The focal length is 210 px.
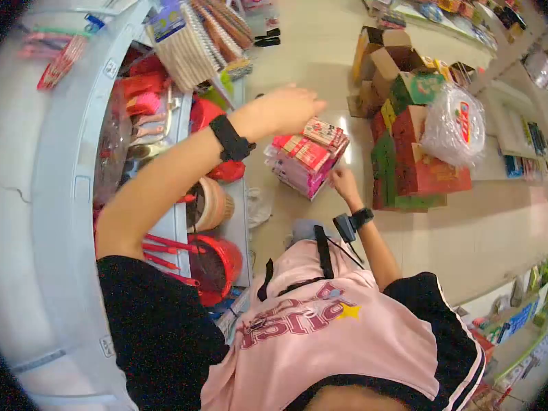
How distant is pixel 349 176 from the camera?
508 mm

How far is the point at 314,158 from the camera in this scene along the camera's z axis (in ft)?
2.890

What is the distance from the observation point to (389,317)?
0.686 feet

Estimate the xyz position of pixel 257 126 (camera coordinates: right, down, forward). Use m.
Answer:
(-0.020, -0.091, 0.233)

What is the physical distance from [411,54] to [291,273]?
1192mm

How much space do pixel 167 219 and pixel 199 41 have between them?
1.743ft

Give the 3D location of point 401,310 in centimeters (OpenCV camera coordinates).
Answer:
(16.8, 14.2, 21.7)

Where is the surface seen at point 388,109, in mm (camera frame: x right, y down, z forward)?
(645, -546, 976)

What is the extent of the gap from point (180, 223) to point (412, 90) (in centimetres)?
108.9

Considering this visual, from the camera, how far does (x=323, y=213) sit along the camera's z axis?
1243 millimetres

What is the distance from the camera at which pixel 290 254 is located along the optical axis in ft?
1.940

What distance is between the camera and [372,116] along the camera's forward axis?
3.771 ft

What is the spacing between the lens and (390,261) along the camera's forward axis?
0.387 metres

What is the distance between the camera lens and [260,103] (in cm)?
23.6

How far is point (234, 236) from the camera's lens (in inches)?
47.15
